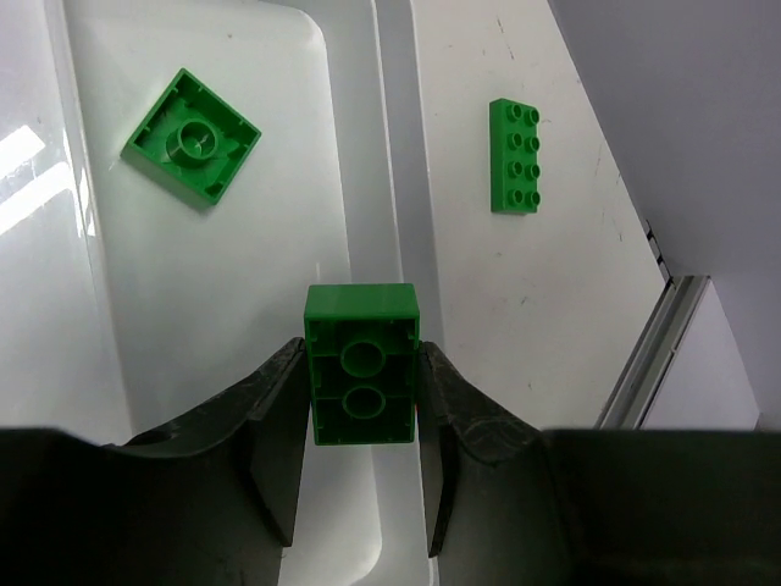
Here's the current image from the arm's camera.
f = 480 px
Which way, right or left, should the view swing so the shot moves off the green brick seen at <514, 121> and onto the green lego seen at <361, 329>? left
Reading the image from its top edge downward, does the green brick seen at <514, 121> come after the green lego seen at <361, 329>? no
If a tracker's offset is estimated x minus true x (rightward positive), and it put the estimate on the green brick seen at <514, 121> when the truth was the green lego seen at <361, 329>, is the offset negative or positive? positive
